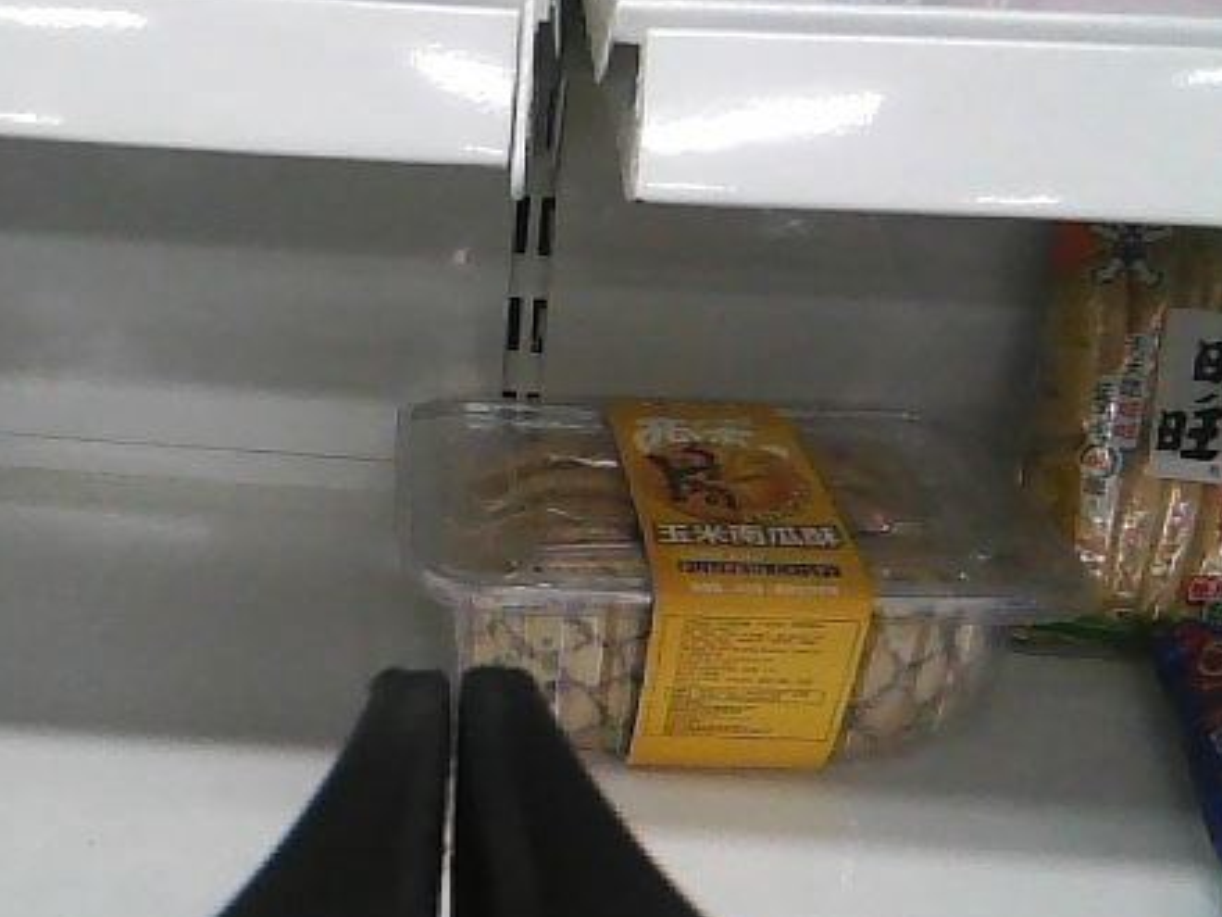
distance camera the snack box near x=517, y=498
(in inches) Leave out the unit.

20.2

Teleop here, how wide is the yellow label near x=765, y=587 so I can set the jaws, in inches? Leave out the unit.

2.8

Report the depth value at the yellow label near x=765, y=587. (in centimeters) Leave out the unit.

45.4

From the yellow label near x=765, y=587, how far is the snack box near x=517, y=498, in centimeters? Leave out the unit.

10.3

